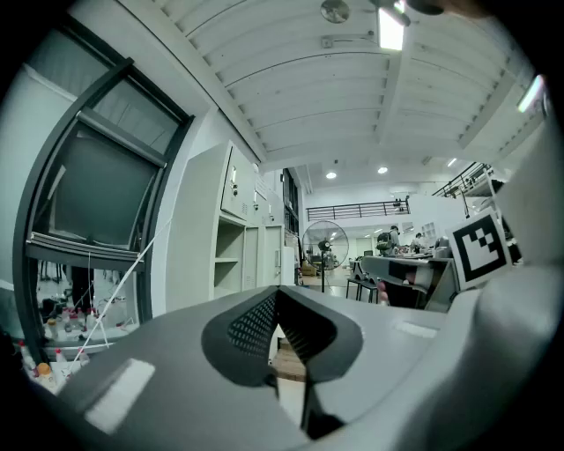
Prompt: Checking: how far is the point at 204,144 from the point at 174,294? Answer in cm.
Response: approx. 120.0cm

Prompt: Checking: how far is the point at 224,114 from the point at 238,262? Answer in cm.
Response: approx. 164.1cm

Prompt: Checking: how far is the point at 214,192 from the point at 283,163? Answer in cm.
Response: approx. 173.3cm

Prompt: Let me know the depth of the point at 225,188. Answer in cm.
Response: approx. 65.0cm

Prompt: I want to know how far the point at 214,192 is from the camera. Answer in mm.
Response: approx. 624mm

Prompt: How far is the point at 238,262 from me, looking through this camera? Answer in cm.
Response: approx. 81.9cm

